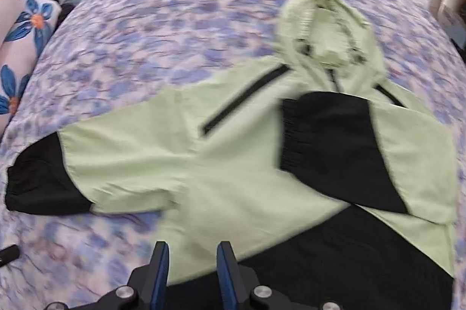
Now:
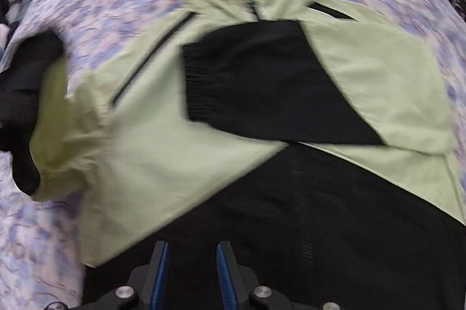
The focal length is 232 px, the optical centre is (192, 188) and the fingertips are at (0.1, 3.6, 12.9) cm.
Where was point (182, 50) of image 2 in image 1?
[281, 103]
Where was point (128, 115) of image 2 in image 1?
[222, 148]
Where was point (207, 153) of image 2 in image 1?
[291, 200]
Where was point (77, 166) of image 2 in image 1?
[164, 185]
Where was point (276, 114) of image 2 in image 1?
[342, 178]
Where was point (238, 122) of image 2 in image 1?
[316, 179]
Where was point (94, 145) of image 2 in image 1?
[183, 167]
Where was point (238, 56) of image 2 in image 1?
[322, 121]
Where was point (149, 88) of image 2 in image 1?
[246, 128]
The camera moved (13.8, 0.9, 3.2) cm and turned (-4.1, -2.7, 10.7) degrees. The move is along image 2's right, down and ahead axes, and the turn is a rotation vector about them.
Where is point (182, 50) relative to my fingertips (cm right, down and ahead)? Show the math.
Same point in image 1: (281, 103)
Lens distortion: too large to triangulate
Depth by eye ≈ 26.9 cm
Right of the camera ≈ -1.3 cm
Down from the camera ≈ -18.3 cm
From the fingertips = (right, down, depth) - fingertips = (-1.3, -18.3, 26.9) - (0.1, 3.6, 12.9) = (-1.4, -21.9, 14.0) cm
Between the fingers? no
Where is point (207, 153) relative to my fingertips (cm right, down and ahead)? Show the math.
Same point in image 1: (291, 200)
Lens distortion: too large to triangulate
Depth by eye ≈ 27.2 cm
Right of the camera = (x - centre x) · depth / focal length = (207 - 192) · 27.2 / 232 = 1.8 cm
Down from the camera = (y - centre y) · depth / focal length = (153 - 188) · 27.2 / 232 = -4.1 cm
From the fingertips = (right, down, depth) - fingertips = (1.8, -4.1, 27.2) - (0.1, 3.6, 12.9) = (1.7, -7.7, 14.3) cm
Between the fingers? no
